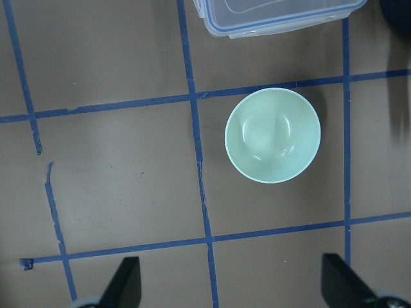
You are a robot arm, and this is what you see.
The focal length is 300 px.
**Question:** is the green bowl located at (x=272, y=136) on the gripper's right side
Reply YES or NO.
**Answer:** YES

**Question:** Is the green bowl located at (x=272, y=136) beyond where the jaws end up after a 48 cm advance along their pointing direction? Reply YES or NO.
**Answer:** NO

